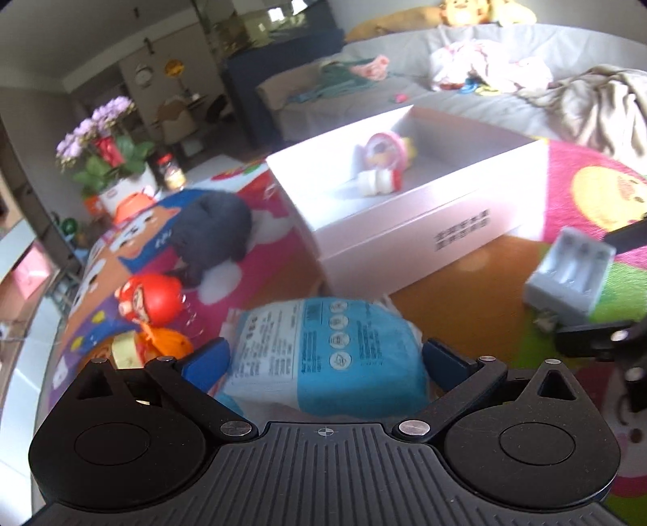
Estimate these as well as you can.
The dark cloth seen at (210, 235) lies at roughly 26 cm from the camera.
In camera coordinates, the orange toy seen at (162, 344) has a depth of 18 cm.
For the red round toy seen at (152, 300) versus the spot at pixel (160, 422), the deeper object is the red round toy seen at (152, 300).
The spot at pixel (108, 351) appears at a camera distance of 24 cm.
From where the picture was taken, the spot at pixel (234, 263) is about 29 cm away.
